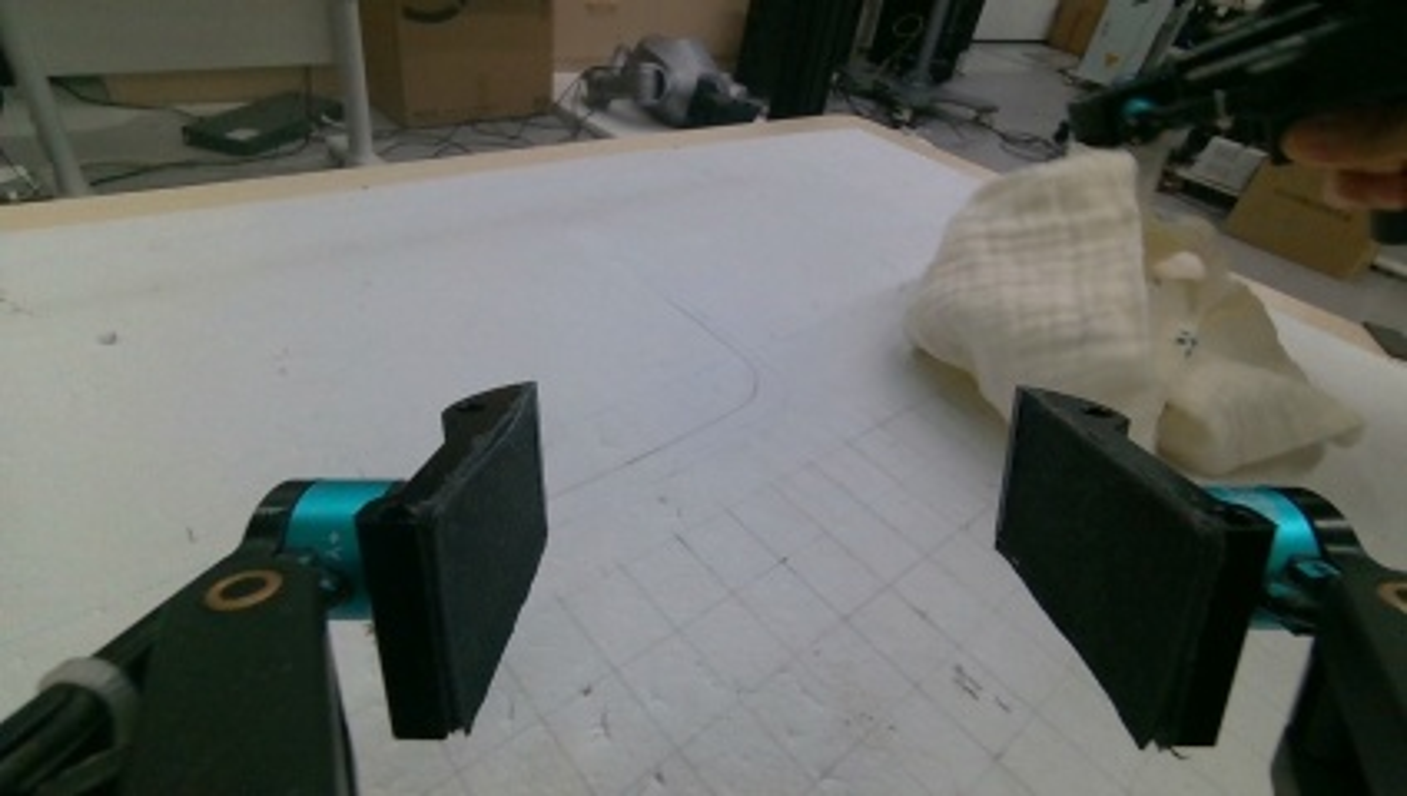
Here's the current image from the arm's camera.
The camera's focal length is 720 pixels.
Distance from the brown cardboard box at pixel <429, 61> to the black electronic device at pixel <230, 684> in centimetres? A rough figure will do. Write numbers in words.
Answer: Two hundred thirty-eight centimetres
